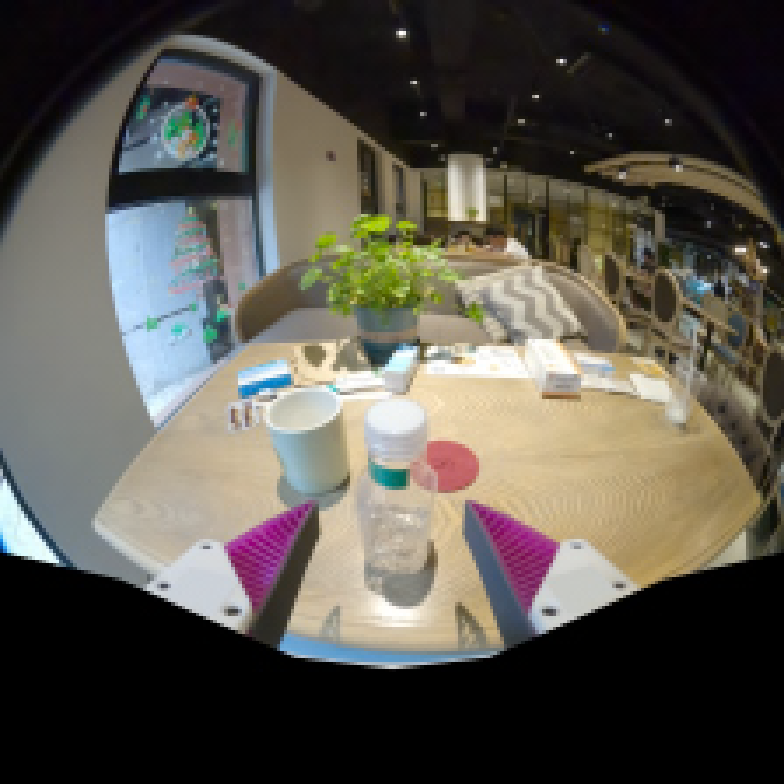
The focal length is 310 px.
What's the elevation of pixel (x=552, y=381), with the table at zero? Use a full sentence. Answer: Pixel (x=552, y=381) is 0.030m above the table.
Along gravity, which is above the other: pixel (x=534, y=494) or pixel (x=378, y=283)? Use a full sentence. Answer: Of pixel (x=534, y=494) and pixel (x=378, y=283), pixel (x=378, y=283) is higher.
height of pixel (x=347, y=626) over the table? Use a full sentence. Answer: Relative to the table, the height of pixel (x=347, y=626) is 0.000m.
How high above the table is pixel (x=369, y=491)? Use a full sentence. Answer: Pixel (x=369, y=491) is 0.105m above the table.
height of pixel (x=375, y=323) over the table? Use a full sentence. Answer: Pixel (x=375, y=323) is 0.080m above the table.
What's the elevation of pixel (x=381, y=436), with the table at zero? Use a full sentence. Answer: Relative to the table, the height of pixel (x=381, y=436) is 0.158m.
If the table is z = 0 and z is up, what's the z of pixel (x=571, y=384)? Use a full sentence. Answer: Measured up from the table, pixel (x=571, y=384) is at 0.027m.
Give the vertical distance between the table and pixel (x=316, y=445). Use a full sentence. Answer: Relative to the table, the height of pixel (x=316, y=445) is 0.075m.
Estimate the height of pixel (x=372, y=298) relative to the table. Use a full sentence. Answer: Pixel (x=372, y=298) is 0.130m above the table.
